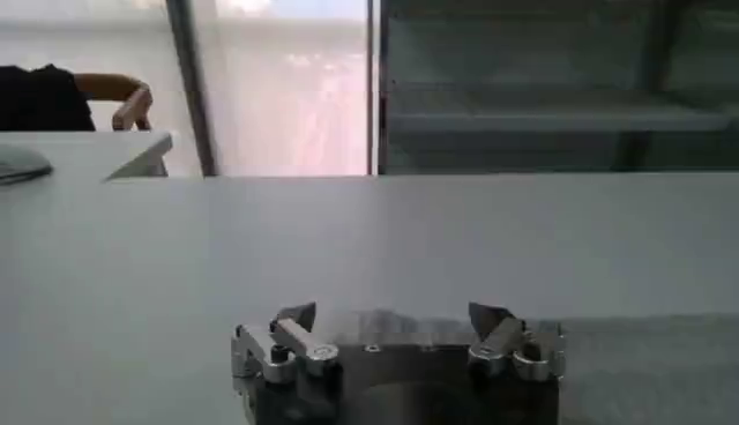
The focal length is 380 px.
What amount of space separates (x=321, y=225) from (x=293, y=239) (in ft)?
0.105

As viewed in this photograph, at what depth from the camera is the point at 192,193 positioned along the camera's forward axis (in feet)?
1.368

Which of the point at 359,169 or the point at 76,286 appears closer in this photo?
the point at 76,286

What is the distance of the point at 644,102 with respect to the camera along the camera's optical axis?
1.118 metres

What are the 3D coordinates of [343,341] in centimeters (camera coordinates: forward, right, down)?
(23.3, -1.7, 7.6)

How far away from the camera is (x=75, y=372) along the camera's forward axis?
0.695 ft

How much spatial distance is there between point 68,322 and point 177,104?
1513 millimetres

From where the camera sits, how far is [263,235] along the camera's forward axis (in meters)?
0.341

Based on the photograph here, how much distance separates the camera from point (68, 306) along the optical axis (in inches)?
10.18

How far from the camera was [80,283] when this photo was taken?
0.280 m

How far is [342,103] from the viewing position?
1.506 m

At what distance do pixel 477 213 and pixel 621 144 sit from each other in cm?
129.4

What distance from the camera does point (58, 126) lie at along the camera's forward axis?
4.146 ft

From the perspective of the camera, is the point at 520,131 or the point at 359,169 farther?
the point at 359,169

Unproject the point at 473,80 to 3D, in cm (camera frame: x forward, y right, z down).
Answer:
(128.3, 34.9, -46.3)

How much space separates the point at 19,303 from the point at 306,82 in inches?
52.93

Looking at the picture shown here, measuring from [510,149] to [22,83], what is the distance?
63.70 inches

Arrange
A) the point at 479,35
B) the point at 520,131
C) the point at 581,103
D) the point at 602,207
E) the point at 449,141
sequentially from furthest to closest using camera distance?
the point at 449,141 > the point at 479,35 > the point at 581,103 > the point at 520,131 > the point at 602,207

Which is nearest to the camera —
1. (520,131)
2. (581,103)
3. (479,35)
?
(520,131)

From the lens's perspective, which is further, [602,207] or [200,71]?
[200,71]

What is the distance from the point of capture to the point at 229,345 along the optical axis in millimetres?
229

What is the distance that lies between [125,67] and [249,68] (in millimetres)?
493

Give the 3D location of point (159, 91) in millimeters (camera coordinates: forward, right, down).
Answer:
(1513, -843, -502)
